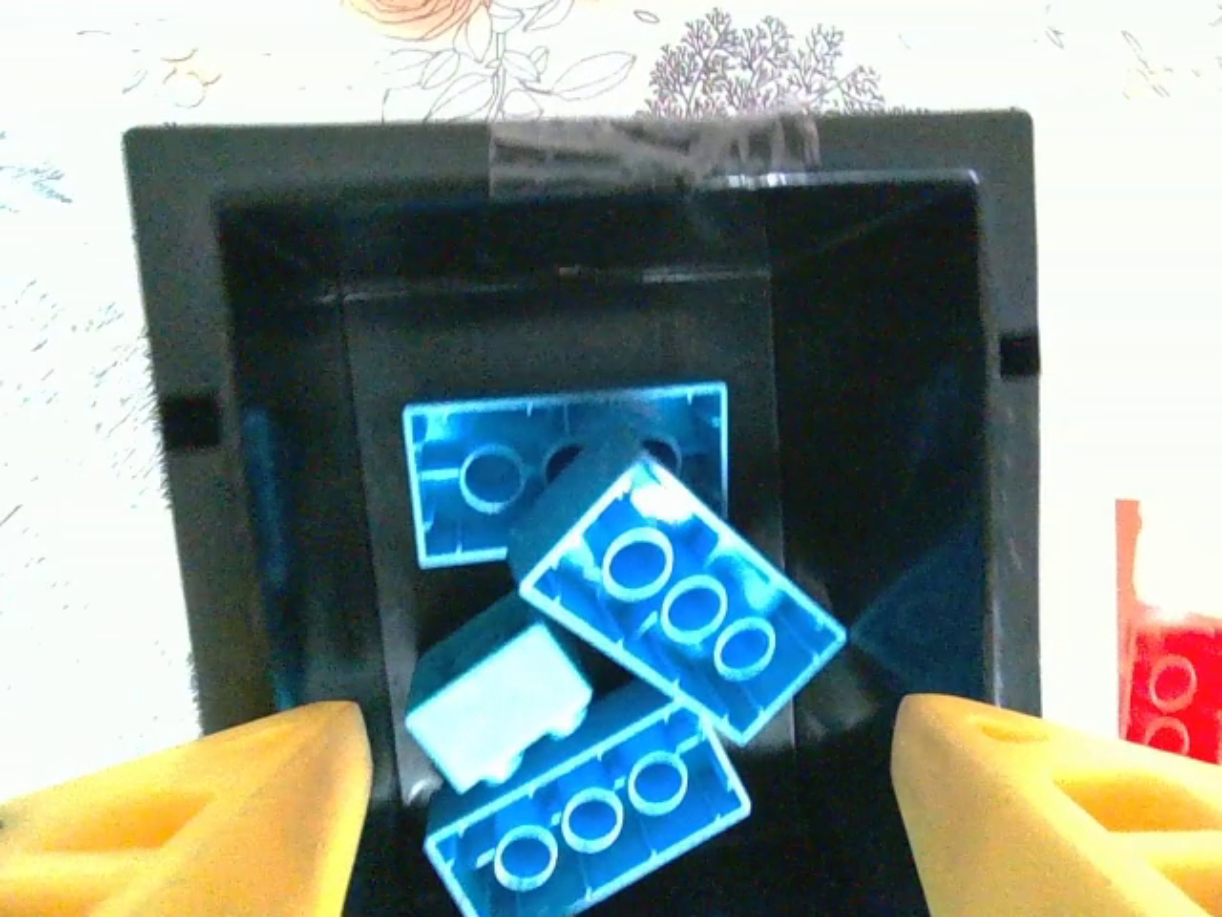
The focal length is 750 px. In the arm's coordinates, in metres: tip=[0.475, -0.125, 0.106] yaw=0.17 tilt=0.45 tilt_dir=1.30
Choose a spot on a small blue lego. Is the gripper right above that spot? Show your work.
Small blue lego: pixel (503, 686)
Where the gripper would land: (583, 639)
Gap right in the picture ≈ -0.014 m
Gap up in the picture ≈ -0.011 m
Picture right, in the arm's axes = (cos(yaw), sin(yaw)) = (cos(0.17), sin(0.17)) = (0.986, 0.169)
Picture up, in the arm's axes = (-sin(yaw), cos(yaw)) = (-0.169, 0.986)
Move = gap right × picture right + gap up × picture up = -0.014 × (0.986, 0.169) + (-0.011) × (-0.169, 0.986) = (-0.012, -0.013) m
New position = tip + move = (0.475, -0.125) + (-0.012, -0.013) = (0.463, -0.138) m
Distance to move = √((-0.012)² + (-0.013)²) = 0.018 m
Lined up (within 0.02 m)? 0.018 < 0.02, so yes
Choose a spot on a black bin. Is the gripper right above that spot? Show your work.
Black bin: pixel (875, 381)
Where the gripper would land: (583, 639)
Gap right in the picture ≈ 0.056 m
Gap up in the picture ≈ 0.046 m
Picture right, in the arm's axes = (cos(yaw), sin(yaw)) = (cos(0.17), sin(0.17)) = (0.986, 0.169)
Picture up, in the arm's axes = (-sin(yaw), cos(yaw)) = (-0.169, 0.986)
Move = gap right × picture right + gap up × picture up = 0.056 × (0.986, 0.169) + 0.046 × (-0.169, 0.986) = (0.047, 0.055) m
New position = tip + move = (0.475, -0.125) + (0.047, 0.055) = (0.522, -0.070) m
Distance to move = √(0.047² + 0.055²) = 0.072 m
Lined up (within 0.02 m)? 0.072 ≥ 0.02, so no
